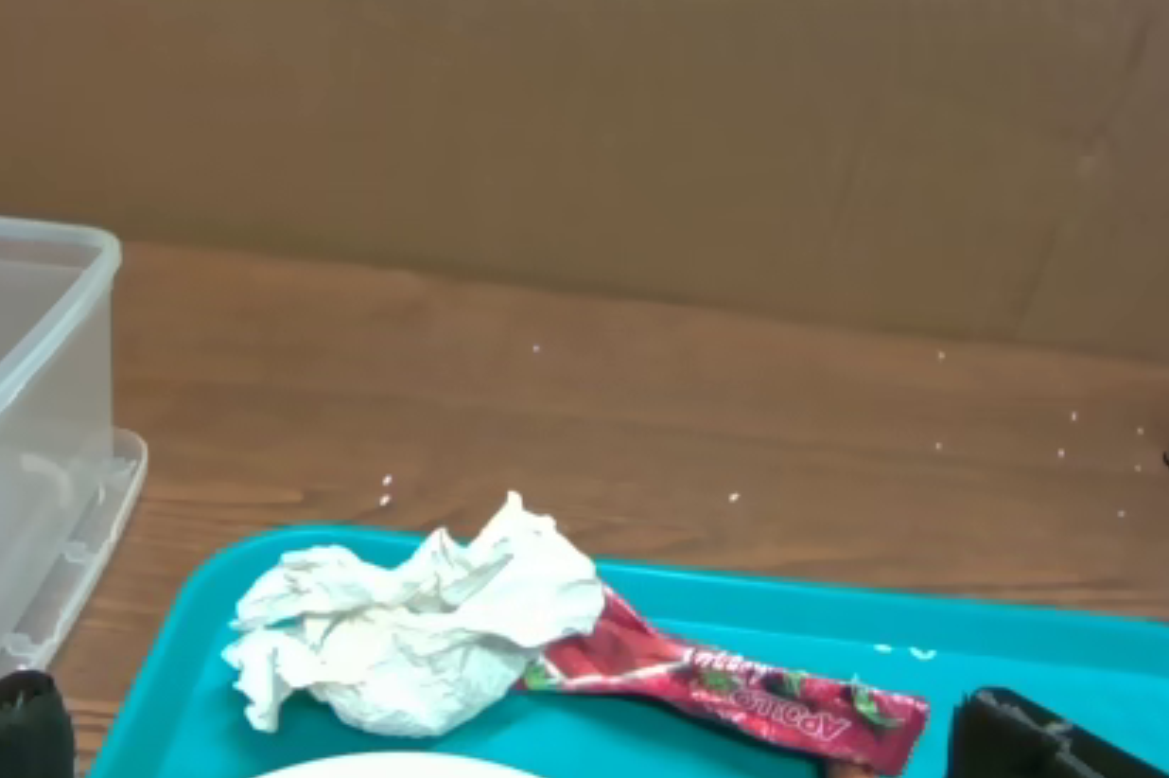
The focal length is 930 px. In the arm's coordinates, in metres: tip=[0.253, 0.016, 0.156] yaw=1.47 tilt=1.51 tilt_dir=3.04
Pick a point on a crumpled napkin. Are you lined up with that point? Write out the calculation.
Crumpled napkin: at (412, 628)
Going straight down, the gripper lands: below the picture
Offset right in the picture ~ -0.015 m
Offset up in the picture ~ 0.139 m
Picture right, in the arm's axes = (cos(yaw), sin(yaw)) = (cos(1.47), sin(1.47)) = (0.101, 0.995)
Picture up, in the arm's axes = (-sin(yaw), cos(yaw)) = (-0.995, 0.101)
Move = offset right * picture right + offset up * picture up = -0.015 * (0.101, 0.995) + 0.139 * (-0.995, 0.101) = (-0.140, -0.001) m
New position = tip + move = (0.253, 0.016) + (-0.140, -0.001) = (0.113, 0.015) m
Distance to move = sqrt((-0.140)**2 + (-0.001)**2) = 0.140 m
Lined up (within 0.02 m)? 0.140 >= 0.02, so no
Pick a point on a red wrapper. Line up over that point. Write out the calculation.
Red wrapper: at (753, 697)
Going straight down, the gripper lands: below the picture
Offset right in the picture ~ 0.093 m
Offset up in the picture ~ 0.139 m
Picture right, in the arm's axes = (cos(yaw), sin(yaw)) = (cos(1.47), sin(1.47)) = (0.101, 0.995)
Picture up, in the arm's axes = (-sin(yaw), cos(yaw)) = (-0.995, 0.101)
Move = offset right * picture right + offset up * picture up = 0.093 * (0.101, 0.995) + 0.139 * (-0.995, 0.101) = (-0.129, 0.107) m
New position = tip + move = (0.253, 0.016) + (-0.129, 0.107) = (0.124, 0.123) m
Distance to move = sqrt((-0.129)**2 + 0.107**2) = 0.168 m
Lined up before the move (within 0.02 m)? 0.168 >= 0.02, so no
